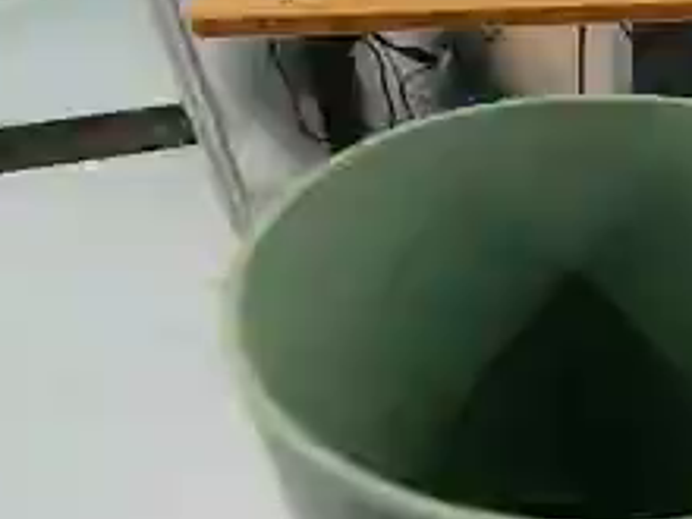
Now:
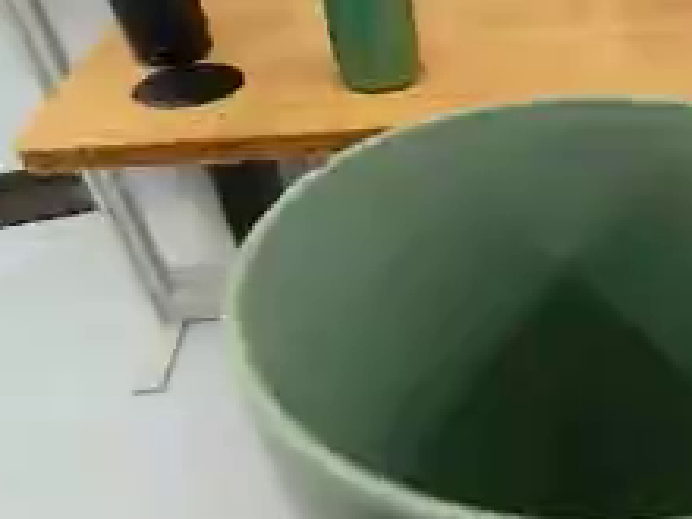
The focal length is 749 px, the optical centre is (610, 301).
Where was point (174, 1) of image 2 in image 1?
out of view
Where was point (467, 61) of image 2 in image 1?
out of view
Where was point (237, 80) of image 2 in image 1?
out of view
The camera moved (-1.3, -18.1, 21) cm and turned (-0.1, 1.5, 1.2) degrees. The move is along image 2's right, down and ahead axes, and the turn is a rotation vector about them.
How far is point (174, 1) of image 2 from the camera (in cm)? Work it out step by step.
Same point in image 1: out of view, so can't triangulate
Depth ≈ 67.8 cm
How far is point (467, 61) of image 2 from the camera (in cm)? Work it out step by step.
Same point in image 1: out of view, so can't triangulate
Depth ≈ 73.2 cm
